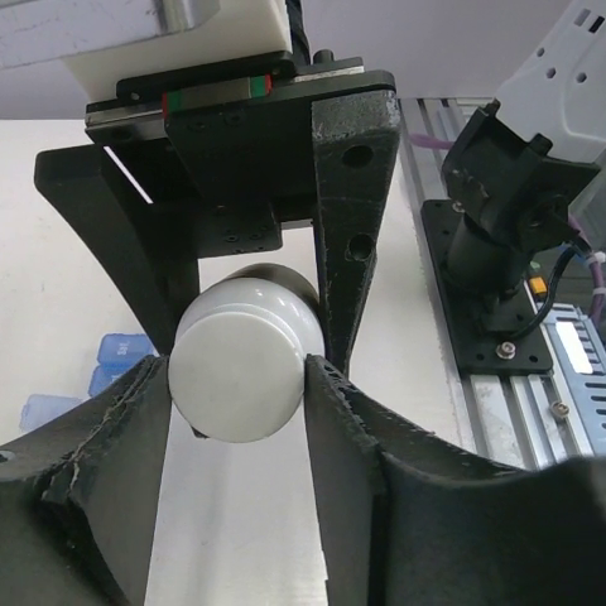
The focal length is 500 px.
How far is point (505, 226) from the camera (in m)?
0.337
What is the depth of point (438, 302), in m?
0.420
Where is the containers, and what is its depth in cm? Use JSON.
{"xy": [118, 360], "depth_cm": 36.9}
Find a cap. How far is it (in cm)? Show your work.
Position in the image: (237, 360)
Edges: (205, 435), (277, 283)
Apparent span = √((277 − 205)² + (435 − 283)²) = 168 px
Actual span ≈ 5.0 cm
Depth = focal length × actual span ÷ apparent span = 500 × 5.0 ÷ 168 = 14.9 cm
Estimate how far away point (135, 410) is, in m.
0.101
